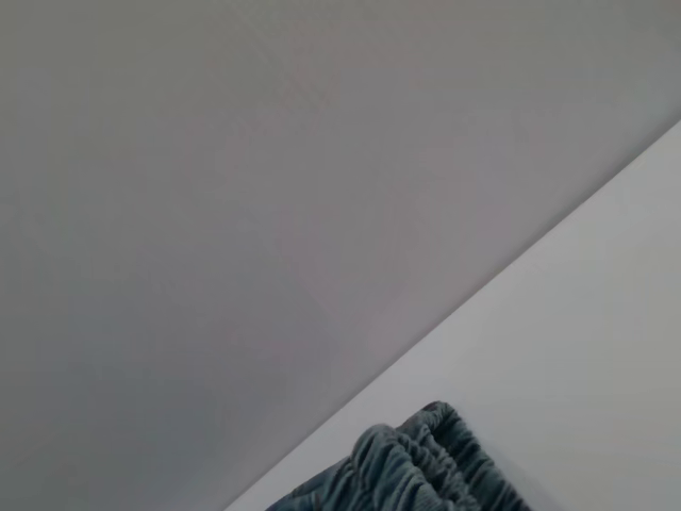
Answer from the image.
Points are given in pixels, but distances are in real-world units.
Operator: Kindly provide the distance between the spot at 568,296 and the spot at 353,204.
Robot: 11.2 centimetres
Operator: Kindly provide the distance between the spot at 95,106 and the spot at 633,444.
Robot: 24.6 centimetres
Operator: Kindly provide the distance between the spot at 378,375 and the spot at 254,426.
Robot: 7.7 centimetres
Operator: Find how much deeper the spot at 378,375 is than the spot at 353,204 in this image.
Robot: 5.9 centimetres
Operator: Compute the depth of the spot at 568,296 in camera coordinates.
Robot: 30.5 centimetres
